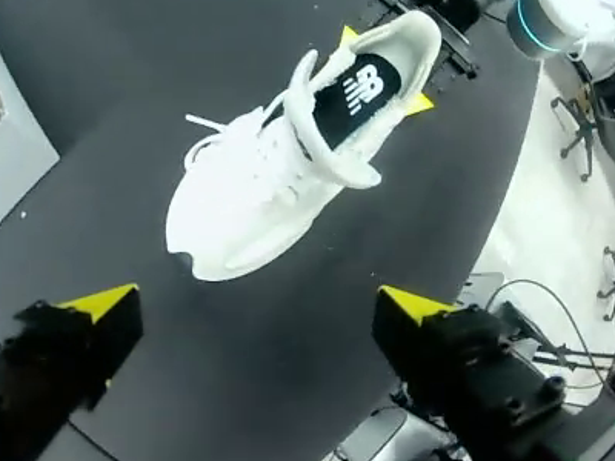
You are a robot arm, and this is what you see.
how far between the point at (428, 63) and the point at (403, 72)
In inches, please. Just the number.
2.0

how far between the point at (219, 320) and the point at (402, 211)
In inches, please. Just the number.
8.1

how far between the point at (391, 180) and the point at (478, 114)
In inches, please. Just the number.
7.6

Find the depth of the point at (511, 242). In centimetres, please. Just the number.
140.6

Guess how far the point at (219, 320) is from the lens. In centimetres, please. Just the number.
26.4

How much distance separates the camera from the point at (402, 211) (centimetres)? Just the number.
32.7

